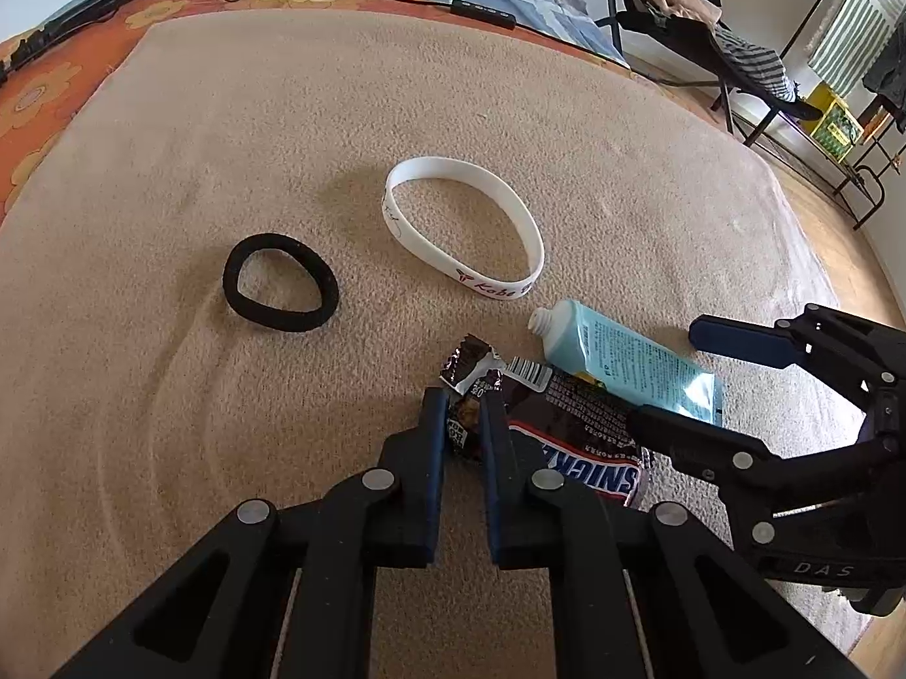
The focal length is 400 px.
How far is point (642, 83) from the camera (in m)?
0.393
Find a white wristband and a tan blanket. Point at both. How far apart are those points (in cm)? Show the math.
White wristband: pixel (465, 236), depth ≈ 16.1 cm
Tan blanket: pixel (131, 410), depth ≈ 9.1 cm
Offset across the image ≈ 12.0 cm
Depth offset = 16.1 − 9.1 = 7.0 cm
Distance = √(offset across the image² + depth offset²) = √(12.0² + 7.0²) = 13.9 cm
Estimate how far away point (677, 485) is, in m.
0.130
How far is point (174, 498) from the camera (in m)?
0.084
